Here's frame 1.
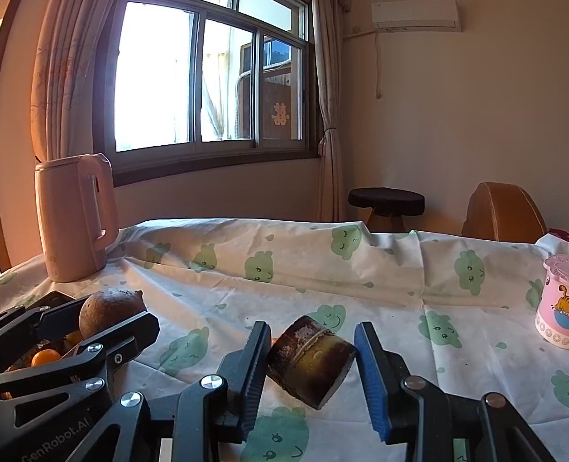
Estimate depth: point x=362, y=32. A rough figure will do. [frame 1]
82 inches
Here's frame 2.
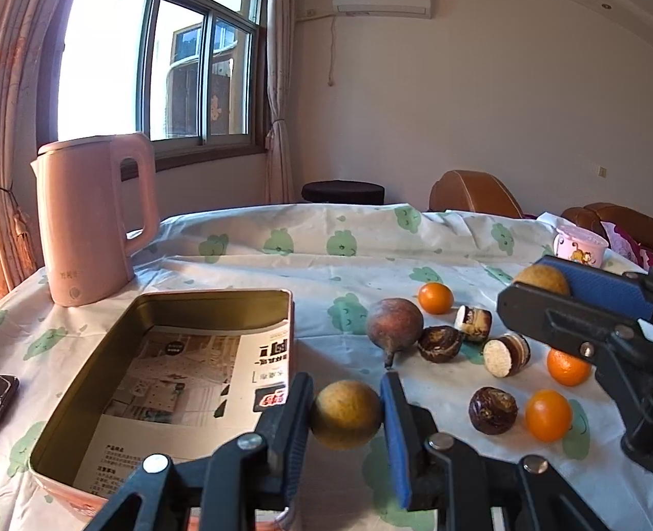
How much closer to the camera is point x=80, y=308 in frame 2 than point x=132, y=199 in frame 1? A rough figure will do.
33 inches
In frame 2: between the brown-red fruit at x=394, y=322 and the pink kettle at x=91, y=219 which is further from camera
the pink kettle
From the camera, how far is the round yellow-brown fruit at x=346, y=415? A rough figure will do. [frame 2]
4 inches
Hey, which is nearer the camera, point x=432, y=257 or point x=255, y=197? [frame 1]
point x=432, y=257
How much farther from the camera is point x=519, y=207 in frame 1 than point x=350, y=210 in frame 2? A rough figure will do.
17 inches
